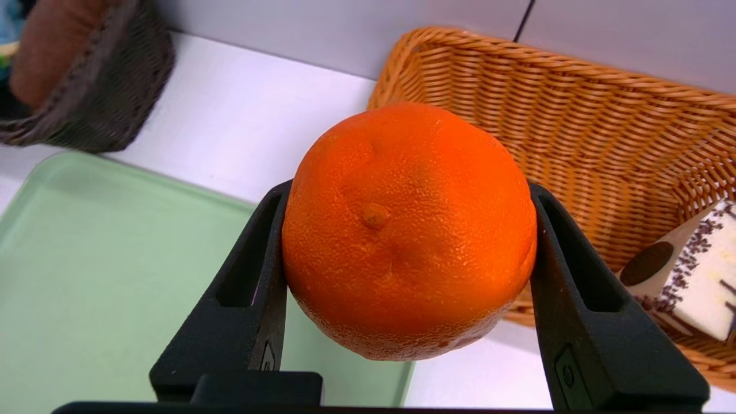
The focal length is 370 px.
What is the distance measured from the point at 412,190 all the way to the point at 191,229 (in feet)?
0.99

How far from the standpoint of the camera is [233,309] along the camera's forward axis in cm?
7.8

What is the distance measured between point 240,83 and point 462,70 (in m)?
0.23

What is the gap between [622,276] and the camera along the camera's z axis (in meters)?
0.27

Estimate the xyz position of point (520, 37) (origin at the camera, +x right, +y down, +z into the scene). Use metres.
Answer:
(0.114, -0.132, 0.283)

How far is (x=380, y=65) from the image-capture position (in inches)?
14.40

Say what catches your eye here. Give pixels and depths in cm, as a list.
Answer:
- orange (408, 230): 8.1 cm

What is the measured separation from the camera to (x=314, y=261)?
87 mm

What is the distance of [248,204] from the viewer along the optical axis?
336 millimetres

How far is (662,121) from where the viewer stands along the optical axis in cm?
27.6

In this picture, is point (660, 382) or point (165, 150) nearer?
point (660, 382)

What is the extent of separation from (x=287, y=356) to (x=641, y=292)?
253 mm

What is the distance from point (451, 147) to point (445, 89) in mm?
249

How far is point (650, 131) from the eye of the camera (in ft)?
0.93

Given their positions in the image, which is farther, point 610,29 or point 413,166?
point 610,29

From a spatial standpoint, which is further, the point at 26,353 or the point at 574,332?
the point at 26,353

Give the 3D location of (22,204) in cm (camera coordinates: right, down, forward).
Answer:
(-32.2, -0.4, 34.1)

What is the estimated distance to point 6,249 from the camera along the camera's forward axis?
32.9 centimetres
